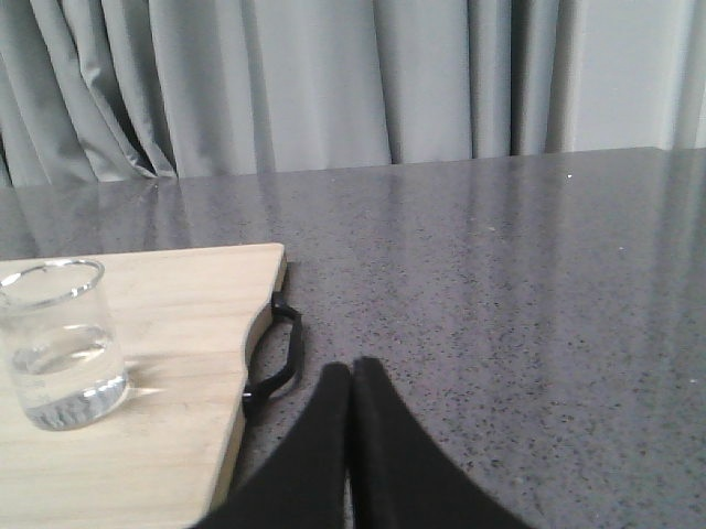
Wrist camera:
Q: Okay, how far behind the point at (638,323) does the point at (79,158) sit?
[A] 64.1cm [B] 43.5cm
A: B
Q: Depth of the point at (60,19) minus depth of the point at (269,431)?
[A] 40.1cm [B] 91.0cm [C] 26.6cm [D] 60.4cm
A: A
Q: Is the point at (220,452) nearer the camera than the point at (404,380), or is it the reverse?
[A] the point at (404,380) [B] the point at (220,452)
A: B
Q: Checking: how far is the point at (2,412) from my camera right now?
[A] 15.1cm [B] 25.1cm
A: B
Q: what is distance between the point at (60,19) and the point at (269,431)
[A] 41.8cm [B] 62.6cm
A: B
